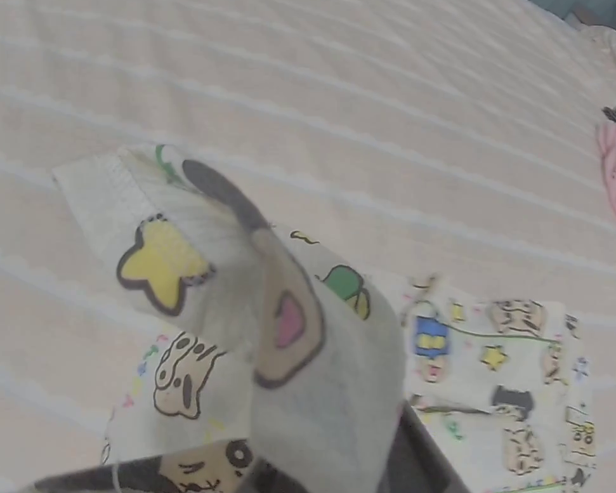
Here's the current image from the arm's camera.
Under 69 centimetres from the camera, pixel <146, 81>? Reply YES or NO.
YES
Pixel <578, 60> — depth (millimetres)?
643
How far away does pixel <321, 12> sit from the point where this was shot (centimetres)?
42.2
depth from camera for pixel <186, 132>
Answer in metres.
0.294
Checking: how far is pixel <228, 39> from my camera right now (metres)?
0.357
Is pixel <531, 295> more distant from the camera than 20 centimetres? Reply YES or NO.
YES
